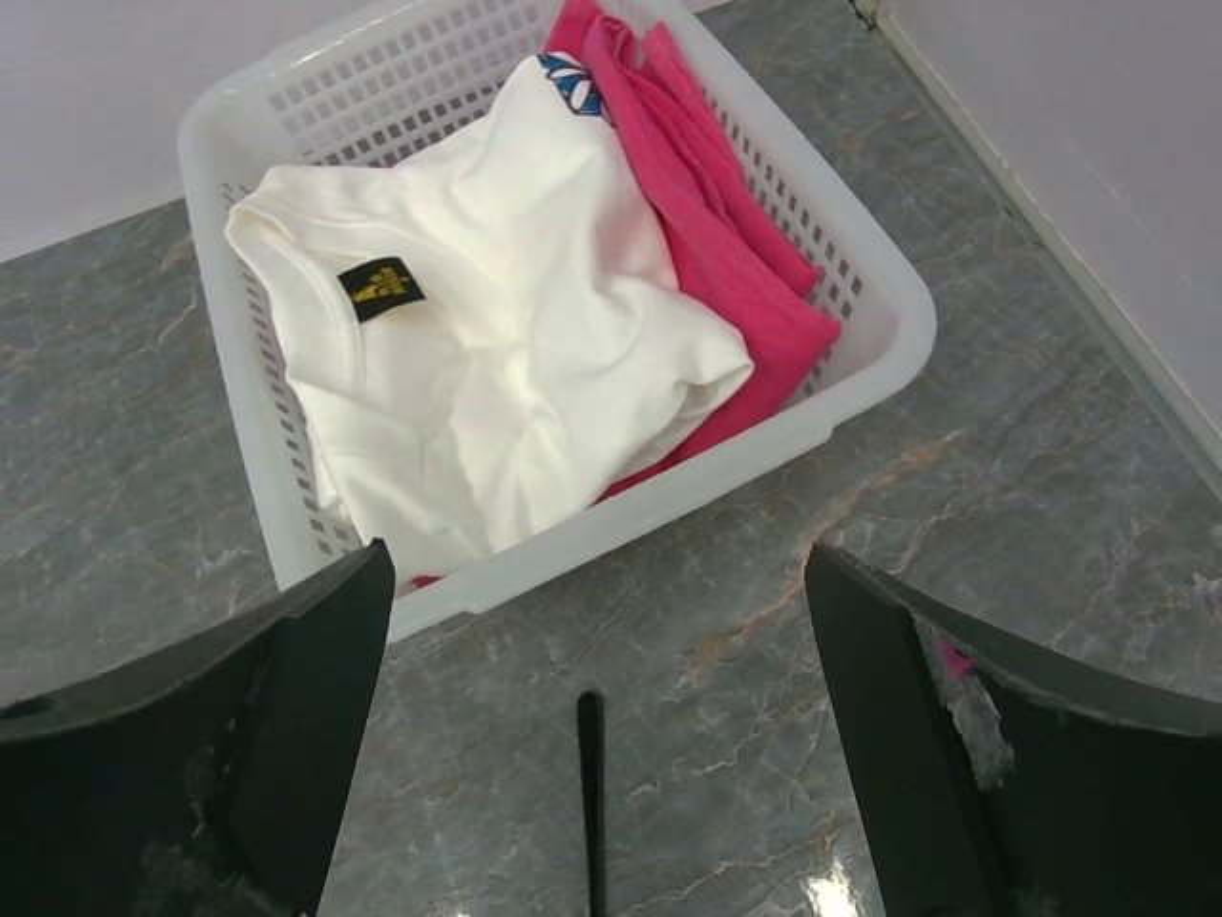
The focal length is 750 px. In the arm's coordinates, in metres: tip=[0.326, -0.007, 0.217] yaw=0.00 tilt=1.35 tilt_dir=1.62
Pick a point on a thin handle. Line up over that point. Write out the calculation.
Thin handle: at (587, 705)
Going straight down, the gripper lands at: (690, 719)
Offset right in the image ≈ -0.047 m
Offset up in the image ≈ 0.007 m
Image right, in the arm's axes = (cos(yaw), sin(yaw)) = (cos(0.00), sin(0.00)) = (1.000, 0.000)
Image up, in the arm's axes = (-sin(yaw), cos(yaw)) = (0.000, 1.000)
Move = offset right * image right + offset up * image up = -0.047 * (1.000, 0.000) + 0.007 * (0.000, 1.000) = (-0.047, 0.007) m
New position = tip + move = (0.326, -0.007) + (-0.047, 0.007) = (0.279, 0.000) m
Distance to move = sqrt((-0.047)^2 + 0.007^2) = 0.048 m
Already lined up (within 0.02 m)? 0.048 >= 0.02, so no
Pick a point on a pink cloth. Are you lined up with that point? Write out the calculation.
Pink cloth: at (736, 262)
Going straight down, the gripper lands at: (690, 719)
Offset right in the image ≈ 0.037 m
Offset up in the image ≈ 0.168 m
Image right, in the arm's axes = (cos(yaw), sin(yaw)) = (cos(0.00), sin(0.00)) = (1.000, 0.000)
Image up, in the arm's axes = (-sin(yaw), cos(yaw)) = (0.000, 1.000)
Move = offset right * image right + offset up * image up = 0.037 * (1.000, 0.000) + 0.168 * (0.000, 1.000) = (0.037, 0.168) m
New position = tip + move = (0.326, -0.007) + (0.037, 0.168) = (0.363, 0.161) m
Distance to move = sqrt(0.037^2 + 0.168^2) = 0.172 m
Lined up (within 0.02 m)? 0.172 >= 0.02, so no
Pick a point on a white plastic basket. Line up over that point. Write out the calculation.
White plastic basket: at (392, 77)
Going straight down, the gripper lands at: (690, 719)
Offset right in the image ≈ -0.147 m
Offset up in the image ≈ 0.352 m
Image right, in the arm's axes = (cos(yaw), sin(yaw)) = (cos(0.00), sin(0.00)) = (1.000, 0.000)
Image up, in the arm's axes = (-sin(yaw), cos(yaw)) = (0.000, 1.000)
Move = offset right * image right + offset up * image up = -0.147 * (1.000, 0.000) + 0.352 * (0.000, 1.000) = (-0.147, 0.352) m
New position = tip + move = (0.326, -0.007) + (-0.147, 0.352) = (0.179, 0.345) m
Distance to move = sqrt((-0.147)^2 + 0.352^2) = 0.381 m
Already lined up (within 0.02 m)? 0.381 >= 0.02, so no
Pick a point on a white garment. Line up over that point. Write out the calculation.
White garment: at (478, 411)
Going straight down, the gripper lands at: (690, 719)
Offset right in the image ≈ -0.082 m
Offset up in the image ≈ 0.124 m
Image right, in the arm's axes = (cos(yaw), sin(yaw)) = (cos(0.00), sin(0.00)) = (1.000, 0.000)
Image up, in the arm's axes = (-sin(yaw), cos(yaw)) = (0.000, 1.000)
Move = offset right * image right + offset up * image up = -0.082 * (1.000, 0.000) + 0.124 * (0.000, 1.000) = (-0.082, 0.124) m
New position = tip + move = (0.326, -0.007) + (-0.082, 0.124) = (0.244, 0.117) m
Distance to move = sqrt((-0.082)^2 + 0.124^2) = 0.149 m
Already lined up (within 0.02 m)? 0.149 >= 0.02, so no
